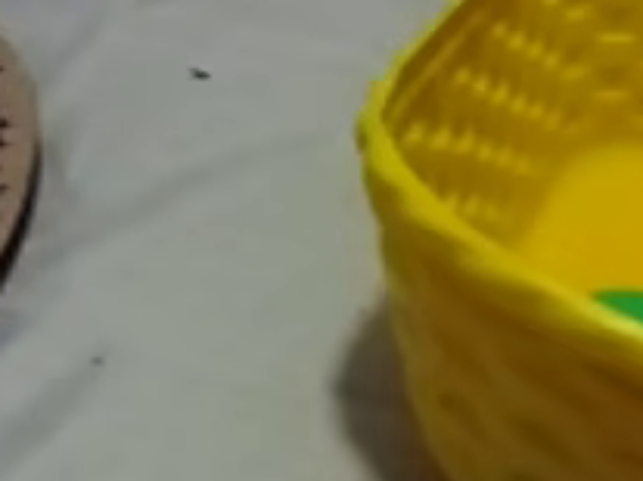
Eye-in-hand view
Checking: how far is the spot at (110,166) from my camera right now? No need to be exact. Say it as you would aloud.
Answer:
Forty-one centimetres
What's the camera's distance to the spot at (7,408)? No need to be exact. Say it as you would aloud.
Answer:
Thirty-four centimetres
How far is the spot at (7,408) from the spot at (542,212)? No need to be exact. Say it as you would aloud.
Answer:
Eighteen centimetres
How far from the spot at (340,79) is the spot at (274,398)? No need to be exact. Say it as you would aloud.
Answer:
Sixteen centimetres
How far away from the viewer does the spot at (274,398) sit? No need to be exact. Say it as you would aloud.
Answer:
Thirty-four centimetres
